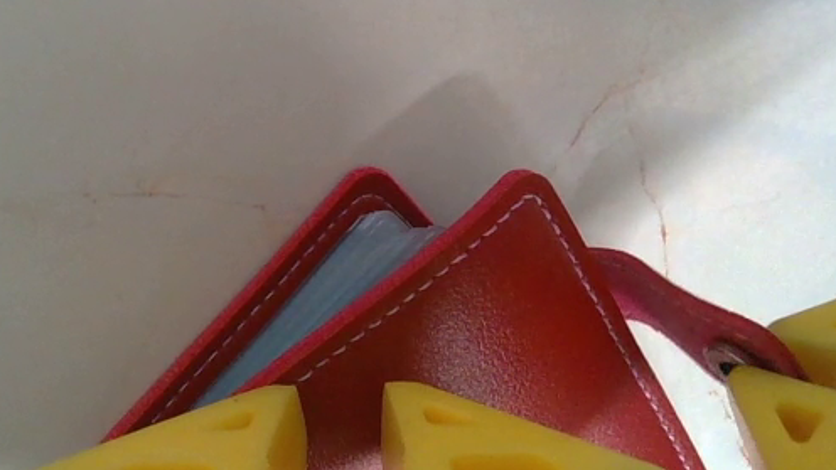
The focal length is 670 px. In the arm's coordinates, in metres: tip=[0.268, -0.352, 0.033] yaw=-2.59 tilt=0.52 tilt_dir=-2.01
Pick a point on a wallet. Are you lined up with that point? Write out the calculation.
Wallet: pixel (491, 309)
Going straight down, the gripper lands at: (337, 415)
Offset right in the picture ≈ 0.024 m
Offset up in the picture ≈ 0.012 m
Picture right, in the arm's axes = (cos(yaw), sin(yaw)) = (cos(-2.59), sin(-2.59)) = (-0.852, -0.524)
Picture up, in the arm's axes = (-sin(yaw), cos(yaw)) = (0.524, -0.852)
Move = offset right * picture right + offset up * picture up = 0.024 * (-0.852, -0.524) + 0.012 * (0.524, -0.852) = (-0.014, -0.023) m
Target = tip + move = (0.268, -0.352) + (-0.014, -0.023) = (0.254, -0.375) m
Distance to move = sqrt((-0.014)^2 + (-0.023)^2) = 0.027 m
Lined up (within 0.02 m)? 0.027 >= 0.02, so no
